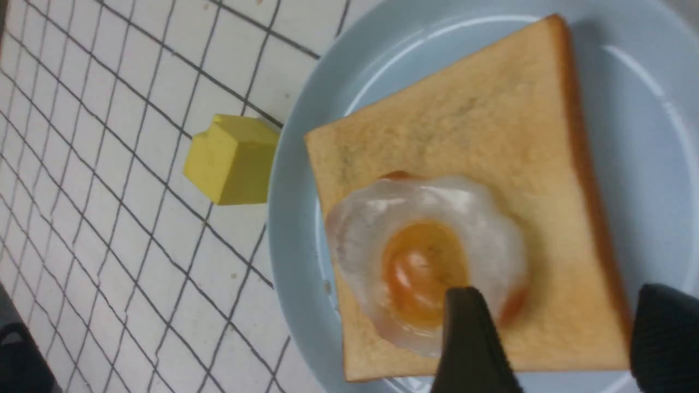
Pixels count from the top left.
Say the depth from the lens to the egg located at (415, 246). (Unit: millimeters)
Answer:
Approximately 185 mm.
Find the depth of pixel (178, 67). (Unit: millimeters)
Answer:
Looks like 320 mm.
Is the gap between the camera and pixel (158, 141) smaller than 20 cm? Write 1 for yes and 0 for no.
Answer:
0
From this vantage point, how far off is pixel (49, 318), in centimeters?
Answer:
46.0 cm.
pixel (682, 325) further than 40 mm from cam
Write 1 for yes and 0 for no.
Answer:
1
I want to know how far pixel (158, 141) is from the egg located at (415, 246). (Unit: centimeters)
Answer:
22.8 cm or so.
